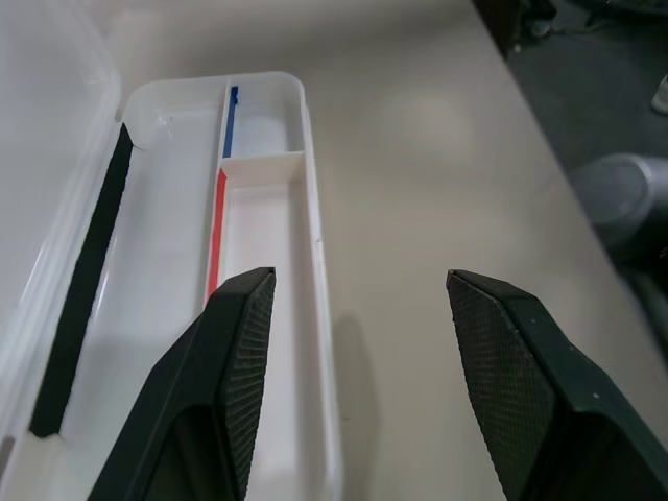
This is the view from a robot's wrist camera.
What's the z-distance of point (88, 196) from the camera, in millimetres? 160
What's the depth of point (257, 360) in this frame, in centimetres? 8.1
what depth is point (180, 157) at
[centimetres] 20.4
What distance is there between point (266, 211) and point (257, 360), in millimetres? 110
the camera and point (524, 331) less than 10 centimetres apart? yes
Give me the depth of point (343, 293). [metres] 0.155
